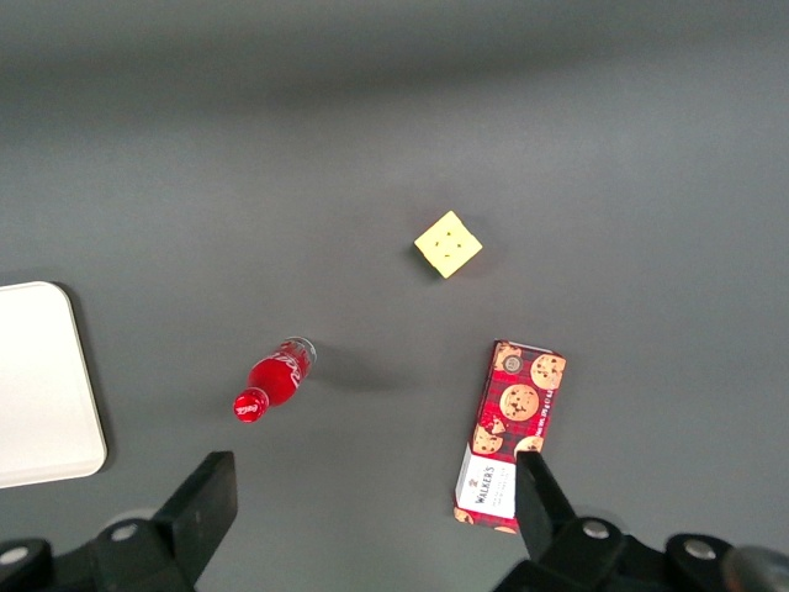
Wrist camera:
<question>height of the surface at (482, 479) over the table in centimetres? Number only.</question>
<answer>4.1</answer>
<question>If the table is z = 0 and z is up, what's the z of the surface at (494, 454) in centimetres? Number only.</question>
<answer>4.1</answer>
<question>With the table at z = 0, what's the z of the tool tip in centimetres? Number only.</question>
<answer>45.9</answer>
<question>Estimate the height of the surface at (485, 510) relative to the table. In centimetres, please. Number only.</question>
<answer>4.1</answer>
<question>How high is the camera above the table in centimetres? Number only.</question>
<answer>60.5</answer>
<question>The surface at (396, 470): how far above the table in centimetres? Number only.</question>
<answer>0.0</answer>
